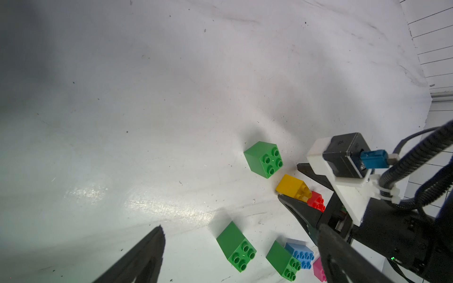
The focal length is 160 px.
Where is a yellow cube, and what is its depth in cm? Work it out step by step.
Location: (291, 187)
Edge pixels: (291, 197), (298, 179)
Span in the image = sqrt((298 - 291)**2 + (197 - 179)**2) = 19 px
Physical span ~ 2.9 cm
Distance = focal length * physical span / span in the image = 160 * 2.9 / 19 = 24.4 cm
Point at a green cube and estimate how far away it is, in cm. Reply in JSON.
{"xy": [238, 250], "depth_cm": 19.6}
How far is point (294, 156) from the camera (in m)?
0.283
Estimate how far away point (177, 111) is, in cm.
17.9
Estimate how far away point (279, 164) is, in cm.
21.4
